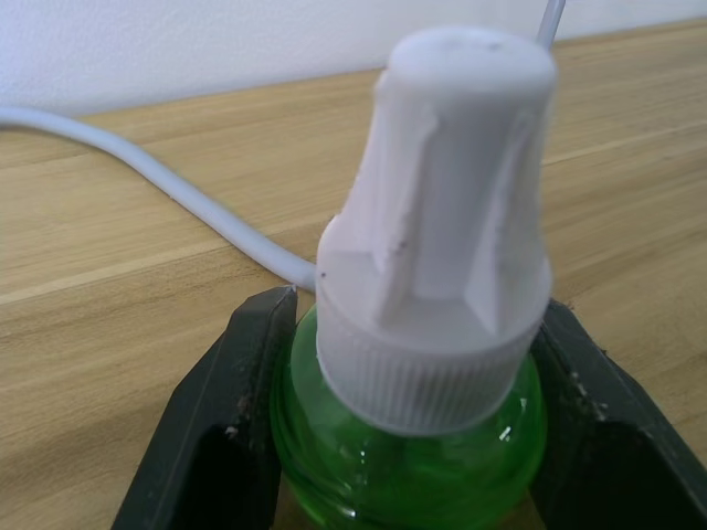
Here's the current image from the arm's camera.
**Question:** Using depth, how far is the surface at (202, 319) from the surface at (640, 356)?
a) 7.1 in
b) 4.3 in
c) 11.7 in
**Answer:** b

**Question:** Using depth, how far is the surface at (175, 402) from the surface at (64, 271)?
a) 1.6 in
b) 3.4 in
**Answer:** b

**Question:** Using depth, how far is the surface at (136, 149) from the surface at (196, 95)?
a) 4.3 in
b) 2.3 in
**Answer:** b

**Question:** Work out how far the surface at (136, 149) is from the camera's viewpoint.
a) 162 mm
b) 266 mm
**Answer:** a

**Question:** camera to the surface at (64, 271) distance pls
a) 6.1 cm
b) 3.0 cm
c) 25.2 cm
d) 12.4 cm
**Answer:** d

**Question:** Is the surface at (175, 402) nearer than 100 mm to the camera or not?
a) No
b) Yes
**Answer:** b

